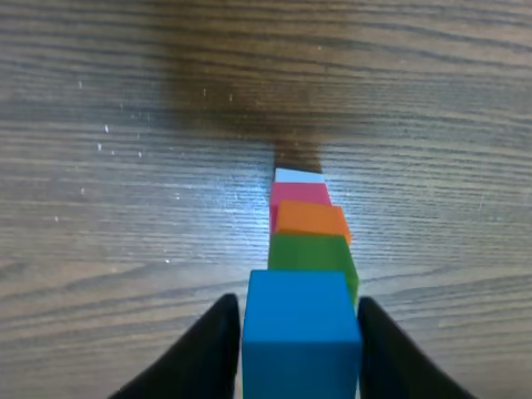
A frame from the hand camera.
Left/right offset of the blue cube at <299, 346> with respect to the end effector, in meters? Format: JSON Count right as positive.
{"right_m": 0.001}
